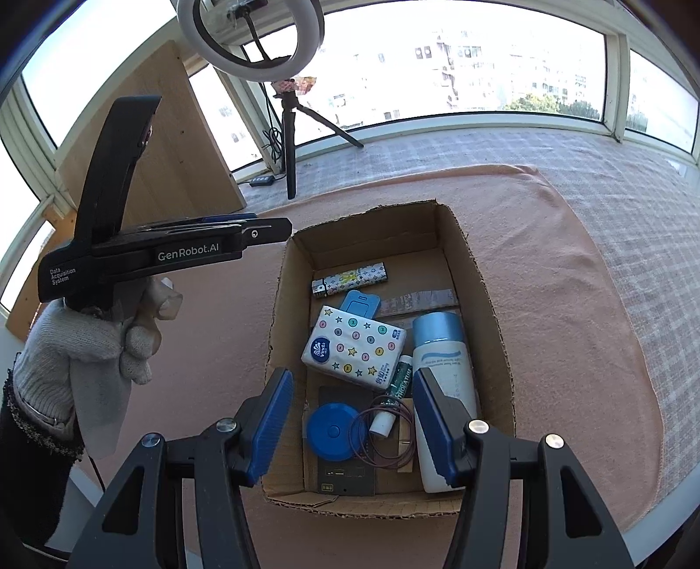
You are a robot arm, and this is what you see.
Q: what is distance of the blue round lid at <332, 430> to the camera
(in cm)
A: 19.9cm.
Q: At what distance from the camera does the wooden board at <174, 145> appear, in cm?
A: 37.5cm.
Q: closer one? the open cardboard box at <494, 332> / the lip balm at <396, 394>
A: The open cardboard box.
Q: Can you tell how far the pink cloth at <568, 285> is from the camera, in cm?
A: 22.0cm.
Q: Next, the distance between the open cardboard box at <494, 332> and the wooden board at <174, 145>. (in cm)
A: 59.1cm.
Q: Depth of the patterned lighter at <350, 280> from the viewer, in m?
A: 0.283m.
